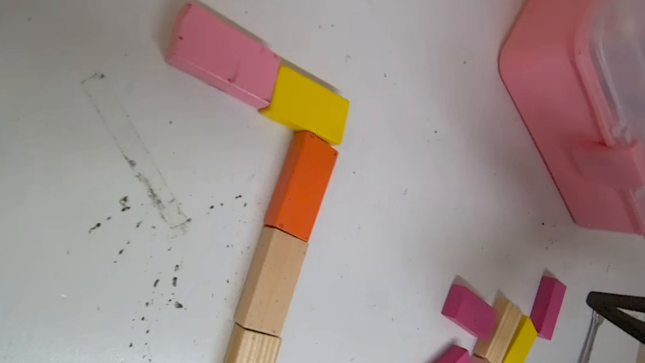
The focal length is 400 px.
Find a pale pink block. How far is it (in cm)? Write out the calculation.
Position in the image: (215, 51)
Edges: (174, 30), (275, 81)
Size in pixels = sqrt((275 - 174)**2 + (81 - 30)**2) = 113 px
Real size ~ 6.1 cm
Depth = focal length * real size / size in pixels = 400 * 6.1 / 113 = 21.6 cm
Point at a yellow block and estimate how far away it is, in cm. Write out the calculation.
Position in the image: (306, 106)
Edges: (298, 129), (320, 85)
Size in pixels = sqrt((320 - 298)**2 + (129 - 85)**2) = 49 px
Real size ~ 3.0 cm
Depth = focal length * real size / size in pixels = 400 * 3.0 / 49 = 24.5 cm
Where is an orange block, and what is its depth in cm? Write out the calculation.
Position in the image: (295, 206)
Edges: (285, 231), (319, 137)
Size in pixels = sqrt((319 - 285)**2 + (231 - 137)**2) = 100 px
Real size ~ 6.0 cm
Depth = focal length * real size / size in pixels = 400 * 6.0 / 100 = 24.0 cm
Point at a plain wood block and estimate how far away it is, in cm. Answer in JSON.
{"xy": [251, 355], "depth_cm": 24.5}
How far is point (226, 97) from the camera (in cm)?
23.6
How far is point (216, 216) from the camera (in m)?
0.24
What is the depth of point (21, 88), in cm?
18.5
